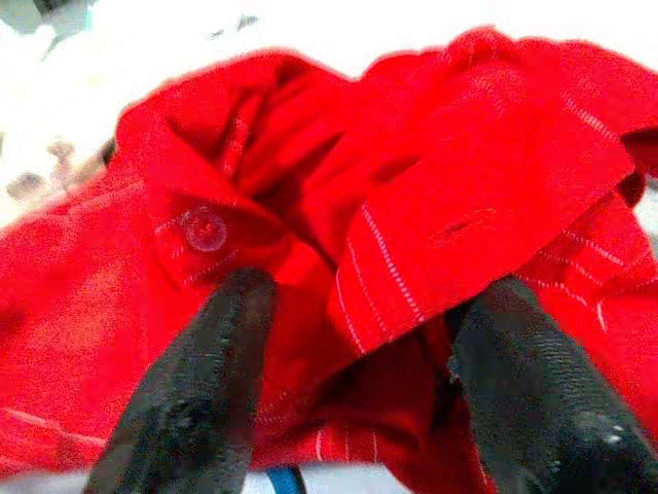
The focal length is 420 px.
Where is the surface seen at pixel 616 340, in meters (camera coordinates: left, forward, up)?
(-0.074, 0.104, -0.025)

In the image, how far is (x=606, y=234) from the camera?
0.105 m

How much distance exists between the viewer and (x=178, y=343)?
71mm

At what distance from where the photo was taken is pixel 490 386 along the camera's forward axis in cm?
7.4

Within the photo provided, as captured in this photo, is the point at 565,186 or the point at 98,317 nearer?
the point at 565,186

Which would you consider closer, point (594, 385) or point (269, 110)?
point (594, 385)

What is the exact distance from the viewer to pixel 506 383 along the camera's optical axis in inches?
2.73

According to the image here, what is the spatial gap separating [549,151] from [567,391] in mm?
58

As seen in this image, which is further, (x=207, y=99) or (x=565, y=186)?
(x=207, y=99)

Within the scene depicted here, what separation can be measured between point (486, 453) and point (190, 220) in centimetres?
8.5

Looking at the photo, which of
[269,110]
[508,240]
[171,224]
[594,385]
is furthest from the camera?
[269,110]

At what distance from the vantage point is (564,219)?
87 millimetres

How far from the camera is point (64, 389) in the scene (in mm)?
126

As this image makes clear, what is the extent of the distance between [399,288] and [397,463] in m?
0.053

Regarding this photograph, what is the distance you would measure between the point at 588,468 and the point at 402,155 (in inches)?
2.93

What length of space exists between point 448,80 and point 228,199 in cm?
6.8

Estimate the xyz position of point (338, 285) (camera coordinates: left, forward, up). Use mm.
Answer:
(-3, 93, -9)

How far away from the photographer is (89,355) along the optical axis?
0.127m

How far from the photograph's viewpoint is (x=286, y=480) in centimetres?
12.0

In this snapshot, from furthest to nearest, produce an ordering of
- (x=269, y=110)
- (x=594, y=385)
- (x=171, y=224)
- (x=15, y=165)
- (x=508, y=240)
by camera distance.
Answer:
(x=15, y=165)
(x=269, y=110)
(x=171, y=224)
(x=508, y=240)
(x=594, y=385)

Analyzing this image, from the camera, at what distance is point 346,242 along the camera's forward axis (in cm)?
9.5

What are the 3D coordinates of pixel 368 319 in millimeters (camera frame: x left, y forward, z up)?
(-9, 87, -16)
